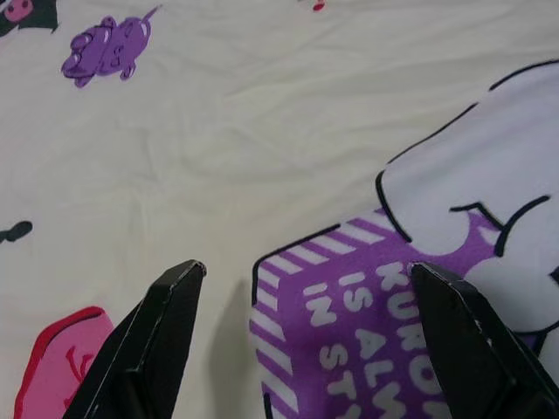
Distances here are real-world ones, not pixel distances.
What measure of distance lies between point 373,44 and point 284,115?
5.8 cm

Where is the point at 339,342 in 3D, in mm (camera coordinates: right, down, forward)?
(19, 45, 117)

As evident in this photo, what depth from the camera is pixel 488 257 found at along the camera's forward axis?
0.363ft

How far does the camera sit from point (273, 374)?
12.4cm

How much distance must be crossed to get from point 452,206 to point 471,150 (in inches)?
0.87

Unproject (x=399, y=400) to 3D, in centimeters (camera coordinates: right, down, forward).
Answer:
(3.5, 5.8, 10.5)

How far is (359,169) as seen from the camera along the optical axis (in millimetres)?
154

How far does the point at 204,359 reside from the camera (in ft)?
0.458

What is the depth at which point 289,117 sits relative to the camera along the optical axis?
0.595 feet

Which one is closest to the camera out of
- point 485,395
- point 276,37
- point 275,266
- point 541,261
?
point 485,395

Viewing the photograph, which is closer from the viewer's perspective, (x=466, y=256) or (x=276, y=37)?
(x=466, y=256)

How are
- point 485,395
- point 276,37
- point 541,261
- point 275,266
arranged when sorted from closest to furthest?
point 485,395 < point 541,261 < point 275,266 < point 276,37

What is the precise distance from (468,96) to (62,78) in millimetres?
298

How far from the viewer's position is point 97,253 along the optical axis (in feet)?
0.599

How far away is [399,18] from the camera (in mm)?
179

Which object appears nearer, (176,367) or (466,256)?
(176,367)

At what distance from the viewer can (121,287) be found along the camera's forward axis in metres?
0.168

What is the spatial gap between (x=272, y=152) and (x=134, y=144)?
0.093 m

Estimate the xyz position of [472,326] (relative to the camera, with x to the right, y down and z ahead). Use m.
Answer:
(0.041, 0.026, 0.075)

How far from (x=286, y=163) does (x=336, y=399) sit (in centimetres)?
9.8

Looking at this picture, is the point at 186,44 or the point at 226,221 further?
the point at 186,44

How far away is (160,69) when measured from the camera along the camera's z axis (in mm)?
241

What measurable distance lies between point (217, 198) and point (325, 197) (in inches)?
2.09
